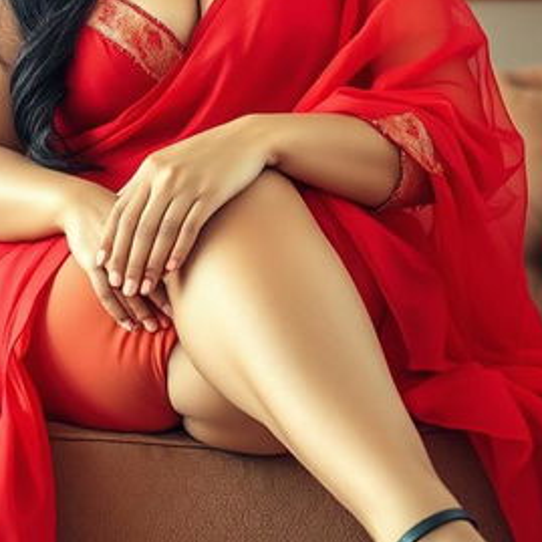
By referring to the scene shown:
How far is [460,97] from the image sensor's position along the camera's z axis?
1.56 meters

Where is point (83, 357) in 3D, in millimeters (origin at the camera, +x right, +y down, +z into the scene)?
(-197, 91, 1411)

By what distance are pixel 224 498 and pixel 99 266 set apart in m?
0.28

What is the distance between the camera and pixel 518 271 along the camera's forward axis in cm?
161

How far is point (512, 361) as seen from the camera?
159 cm

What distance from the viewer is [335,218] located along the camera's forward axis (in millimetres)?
1417

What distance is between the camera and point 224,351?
1.27m

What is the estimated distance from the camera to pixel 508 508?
141cm

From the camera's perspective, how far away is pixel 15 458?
1370 millimetres

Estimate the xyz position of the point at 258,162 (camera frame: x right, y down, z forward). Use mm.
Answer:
(-12, -110, 1344)

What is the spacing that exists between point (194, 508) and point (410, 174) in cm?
42

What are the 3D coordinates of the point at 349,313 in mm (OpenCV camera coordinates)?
(73, 39, 1267)

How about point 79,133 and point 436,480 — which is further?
point 79,133

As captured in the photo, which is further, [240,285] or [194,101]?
[194,101]

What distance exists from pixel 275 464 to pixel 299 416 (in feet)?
0.75

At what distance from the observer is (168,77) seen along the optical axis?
160cm

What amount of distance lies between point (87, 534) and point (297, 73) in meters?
0.59

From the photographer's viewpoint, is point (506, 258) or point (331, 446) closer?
point (331, 446)

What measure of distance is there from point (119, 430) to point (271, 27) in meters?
0.50

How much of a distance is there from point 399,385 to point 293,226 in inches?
9.6

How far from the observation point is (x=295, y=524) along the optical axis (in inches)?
56.6
